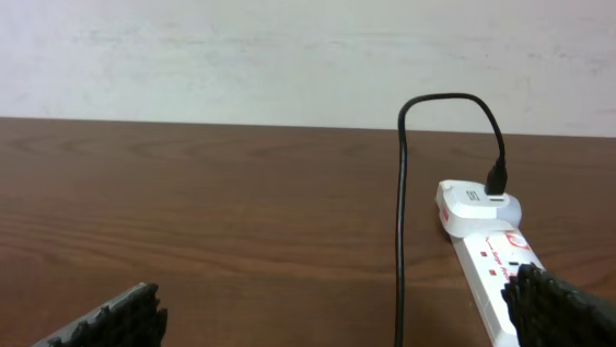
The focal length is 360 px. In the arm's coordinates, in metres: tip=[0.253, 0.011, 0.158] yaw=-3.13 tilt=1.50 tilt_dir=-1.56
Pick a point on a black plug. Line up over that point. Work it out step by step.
Black plug: pixel (496, 181)
Where the gripper would land: below the picture
Gap right in the picture ≈ 0.165 m
Gap up in the picture ≈ 0.224 m
Picture right, in the arm's axes = (cos(yaw), sin(yaw)) = (cos(-3.13), sin(-3.13)) = (-1.000, -0.012)
Picture up, in the arm's axes = (-sin(yaw), cos(yaw)) = (0.012, -1.000)
Move = gap right · picture right + gap up · picture up = 0.165 · (-1.000, -0.012) + 0.224 · (0.012, -1.000) = (-0.162, -0.226) m
New position = tip + move = (0.253, 0.011) + (-0.162, -0.226) = (0.091, -0.215) m
Length of the move = √((-0.162)² + (-0.226)²) = 0.278 m
Lined up before moving (within 0.02 m)? 0.278 ≥ 0.02, so no
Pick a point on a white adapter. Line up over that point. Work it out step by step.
White adapter: pixel (479, 217)
Where the gripper would land: below the picture
Gap right in the picture ≈ 0.144 m
Gap up in the picture ≈ 0.197 m
Picture right, in the arm's axes = (cos(yaw), sin(yaw)) = (cos(-3.13), sin(-3.13)) = (-1.000, -0.012)
Picture up, in the arm's axes = (-sin(yaw), cos(yaw)) = (0.012, -1.000)
Move = gap right · picture right + gap up · picture up = 0.144 · (-1.000, -0.012) + 0.197 · (0.012, -1.000) = (-0.142, -0.199) m
New position = tip + move = (0.253, 0.011) + (-0.142, -0.199) = (0.111, -0.188) m
Length of the move = √((-0.142)² + (-0.199)²) = 0.244 m
Lined up before moving (within 0.02 m)? 0.244 ≥ 0.02, so no
